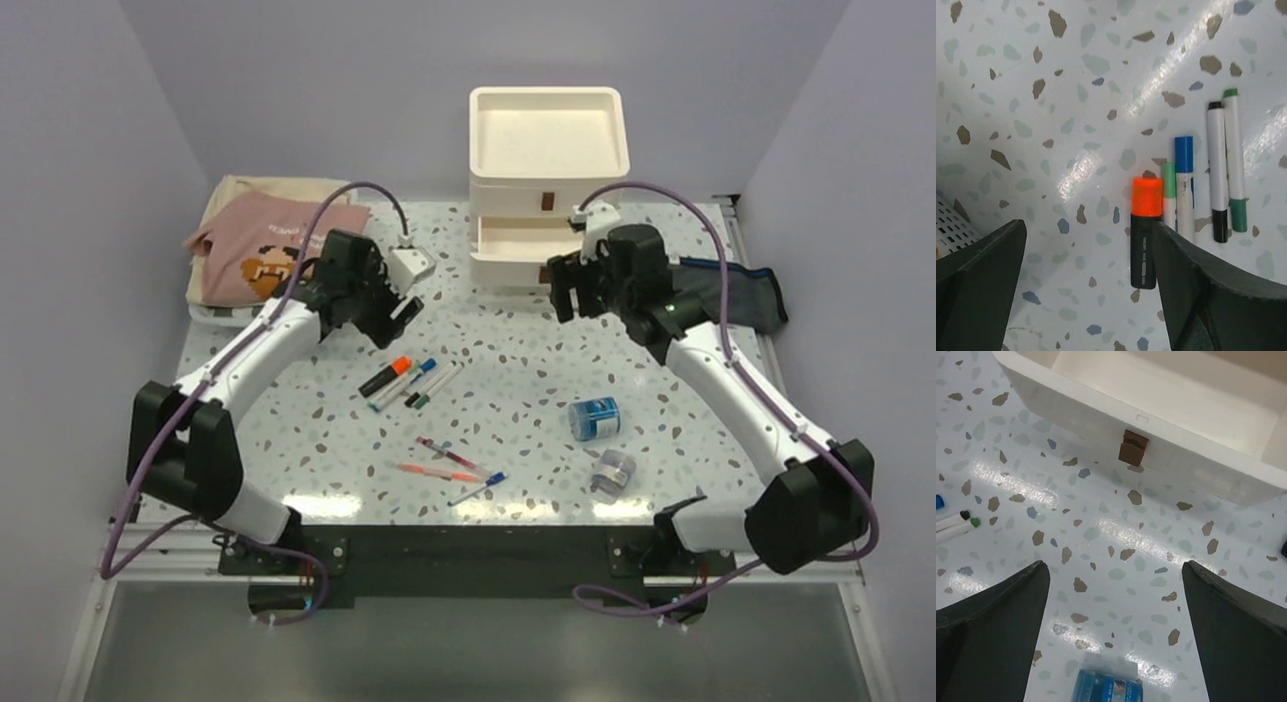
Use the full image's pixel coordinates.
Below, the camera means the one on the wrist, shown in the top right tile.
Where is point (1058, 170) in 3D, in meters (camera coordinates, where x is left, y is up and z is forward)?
(0.052, 0.004, 0.273)

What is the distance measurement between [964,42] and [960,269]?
0.260 m

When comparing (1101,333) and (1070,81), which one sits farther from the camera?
(1101,333)

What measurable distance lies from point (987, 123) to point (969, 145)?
0.030m

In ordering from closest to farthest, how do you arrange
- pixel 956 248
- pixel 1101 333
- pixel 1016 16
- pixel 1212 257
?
pixel 1212 257, pixel 956 248, pixel 1016 16, pixel 1101 333

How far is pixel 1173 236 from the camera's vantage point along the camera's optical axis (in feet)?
0.371

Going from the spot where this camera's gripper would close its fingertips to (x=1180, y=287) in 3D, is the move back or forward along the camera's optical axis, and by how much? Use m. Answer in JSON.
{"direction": "back", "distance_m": 0.053}

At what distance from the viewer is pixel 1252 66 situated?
0.238m

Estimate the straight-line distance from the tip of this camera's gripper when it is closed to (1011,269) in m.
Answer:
0.044

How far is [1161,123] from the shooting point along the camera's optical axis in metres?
0.254

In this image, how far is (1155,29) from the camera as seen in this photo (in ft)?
0.798

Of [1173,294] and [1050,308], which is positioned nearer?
[1173,294]

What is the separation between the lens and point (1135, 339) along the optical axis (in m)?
0.288

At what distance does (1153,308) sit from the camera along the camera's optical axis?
28.0cm

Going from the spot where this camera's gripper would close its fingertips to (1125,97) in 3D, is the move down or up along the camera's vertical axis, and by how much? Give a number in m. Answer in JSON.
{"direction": "up", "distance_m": 0.095}

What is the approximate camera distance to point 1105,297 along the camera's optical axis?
0.936 ft

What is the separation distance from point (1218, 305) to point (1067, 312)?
0.265 m

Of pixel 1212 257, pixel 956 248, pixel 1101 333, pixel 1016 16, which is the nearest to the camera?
pixel 1212 257

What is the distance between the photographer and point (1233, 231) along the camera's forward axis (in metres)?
0.259

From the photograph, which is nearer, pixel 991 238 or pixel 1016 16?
pixel 991 238

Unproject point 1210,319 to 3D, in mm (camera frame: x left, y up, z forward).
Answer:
(-24, -35, 70)

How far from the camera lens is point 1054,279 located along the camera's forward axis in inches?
11.43

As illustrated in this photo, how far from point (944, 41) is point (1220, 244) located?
12.76 inches

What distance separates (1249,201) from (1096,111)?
15.9cm

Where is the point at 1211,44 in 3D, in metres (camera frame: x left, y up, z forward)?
(-0.084, 0.109, 0.239)

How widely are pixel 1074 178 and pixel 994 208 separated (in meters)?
0.091

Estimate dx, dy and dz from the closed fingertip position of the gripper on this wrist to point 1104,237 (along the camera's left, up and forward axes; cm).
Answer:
(-0.5, -3.5, 12.9)
